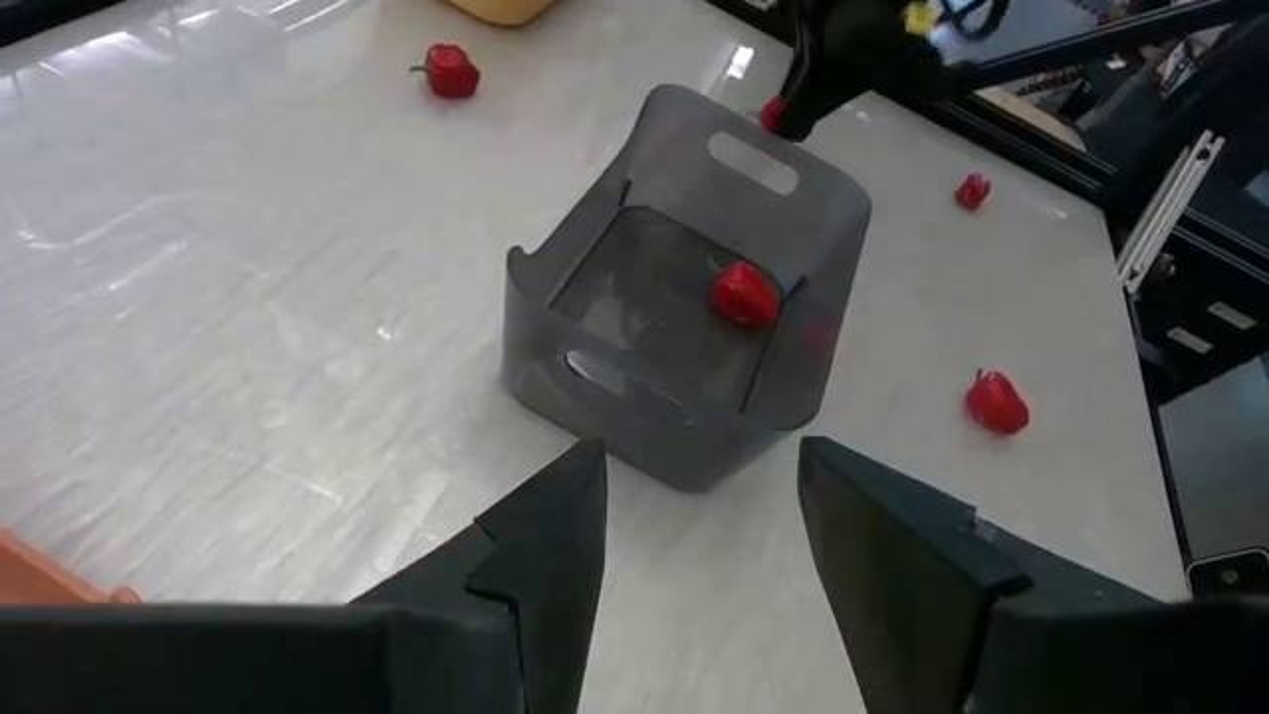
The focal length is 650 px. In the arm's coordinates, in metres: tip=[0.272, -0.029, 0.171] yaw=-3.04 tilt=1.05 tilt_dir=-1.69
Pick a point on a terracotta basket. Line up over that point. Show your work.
Terracotta basket: pixel (36, 584)
Going straight down, the gripper lands at: (503, 687)
Gap right in the image ≈ -0.143 m
Gap up in the image ≈ 0.012 m
Image right, in the arm's axes = (cos(yaw), sin(yaw)) = (cos(-3.04), sin(-3.04)) = (-0.995, -0.101)
Image up, in the arm's axes = (-sin(yaw), cos(yaw)) = (0.101, -0.995)
Move = gap right · image right + gap up · image up = -0.143 · (-0.995, -0.101) + 0.012 · (0.101, -0.995) = (0.143, 0.003) m
New position = tip + move = (0.272, -0.029) + (0.143, 0.003) = (0.415, -0.026) m
Length of the move = √(0.143² + 0.003²) = 0.143 m
Lined up to begin with (within 0.02 m)? 0.143 ≥ 0.02, so no
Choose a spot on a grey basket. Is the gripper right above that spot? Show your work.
Grey basket: pixel (698, 407)
Going straight down, the gripper lands at: (503, 687)
Gap right in the image ≈ 0.049 m
Gap up in the image ≈ 0.086 m
Image right, in the arm's axes = (cos(yaw), sin(yaw)) = (cos(-3.04), sin(-3.04)) = (-0.995, -0.101)
Image up, in the arm's axes = (-sin(yaw), cos(yaw)) = (0.101, -0.995)
Move = gap right · image right + gap up · image up = 0.049 · (-0.995, -0.101) + 0.086 · (0.101, -0.995) = (-0.040, -0.091) m
New position = tip + move = (0.272, -0.029) + (-0.040, -0.091) = (0.232, -0.120) m
Length of the move = √((-0.040)² + (-0.091)²) = 0.099 m
Lined up (within 0.02 m)? 0.099 ≥ 0.02, so no
